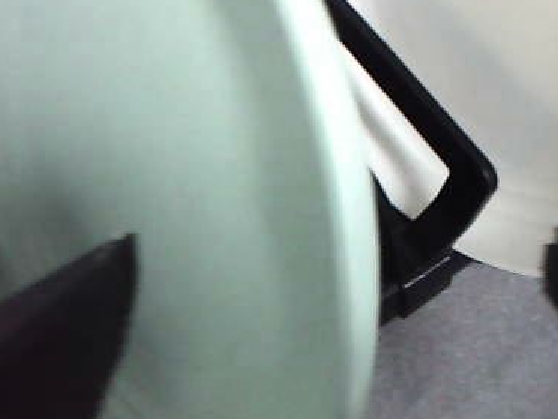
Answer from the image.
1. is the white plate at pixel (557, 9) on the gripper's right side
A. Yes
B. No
A
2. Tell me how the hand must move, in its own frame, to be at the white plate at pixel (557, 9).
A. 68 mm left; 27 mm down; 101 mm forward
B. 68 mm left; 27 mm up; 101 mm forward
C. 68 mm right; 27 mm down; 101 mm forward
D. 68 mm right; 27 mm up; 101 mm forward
D
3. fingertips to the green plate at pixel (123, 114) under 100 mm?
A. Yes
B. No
A
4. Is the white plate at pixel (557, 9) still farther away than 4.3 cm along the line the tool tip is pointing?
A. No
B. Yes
B
